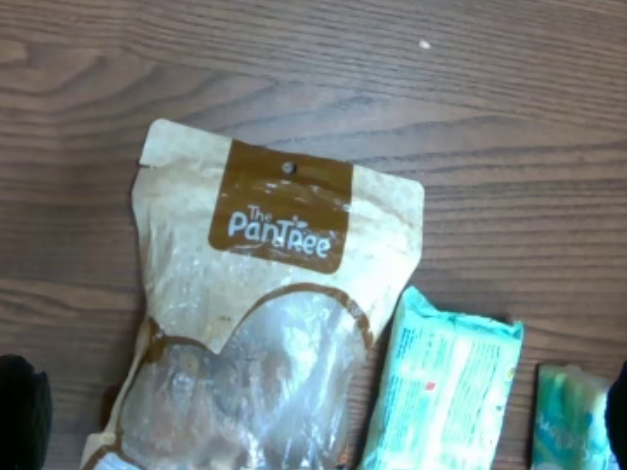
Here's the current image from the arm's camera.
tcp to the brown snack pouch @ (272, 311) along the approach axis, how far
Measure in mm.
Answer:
157 mm
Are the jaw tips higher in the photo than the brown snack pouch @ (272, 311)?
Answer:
no
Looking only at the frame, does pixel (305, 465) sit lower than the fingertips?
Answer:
yes
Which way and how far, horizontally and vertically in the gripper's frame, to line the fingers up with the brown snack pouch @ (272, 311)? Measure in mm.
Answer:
19 mm left, then 106 mm down
